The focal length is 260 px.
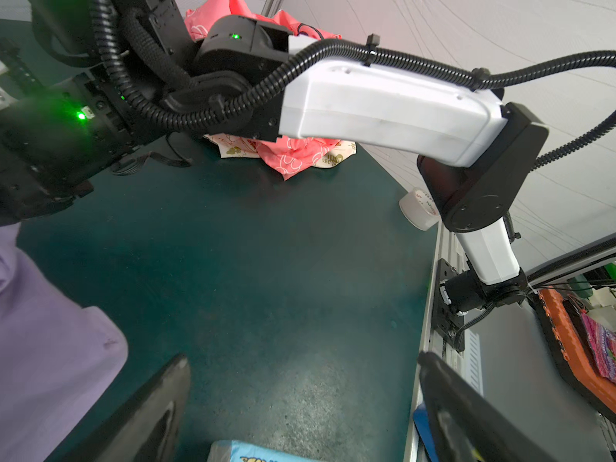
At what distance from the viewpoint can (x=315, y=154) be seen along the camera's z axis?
1.546ft

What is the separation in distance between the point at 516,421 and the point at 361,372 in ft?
1.152

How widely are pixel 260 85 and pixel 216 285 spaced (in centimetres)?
21.5

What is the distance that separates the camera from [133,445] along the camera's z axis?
6.6 centimetres

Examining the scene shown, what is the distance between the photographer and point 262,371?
0.904 feet

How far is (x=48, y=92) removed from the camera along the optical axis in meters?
0.134

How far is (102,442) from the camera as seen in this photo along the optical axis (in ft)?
0.193

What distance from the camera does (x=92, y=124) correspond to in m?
0.146

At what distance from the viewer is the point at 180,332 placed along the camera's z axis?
0.251 m

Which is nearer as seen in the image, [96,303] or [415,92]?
[415,92]

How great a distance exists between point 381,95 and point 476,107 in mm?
80

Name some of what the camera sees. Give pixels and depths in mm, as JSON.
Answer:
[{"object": "cloth", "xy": [11, 328], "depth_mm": 191}]

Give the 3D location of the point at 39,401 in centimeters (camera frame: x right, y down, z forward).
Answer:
(-18.3, 10.8, 17.6)

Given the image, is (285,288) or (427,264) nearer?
(285,288)

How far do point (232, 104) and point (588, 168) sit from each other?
0.859m

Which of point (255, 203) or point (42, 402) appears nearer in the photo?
point (42, 402)

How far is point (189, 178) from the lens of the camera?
34.8cm

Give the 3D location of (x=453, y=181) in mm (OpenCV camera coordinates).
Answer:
(141, -45, 251)
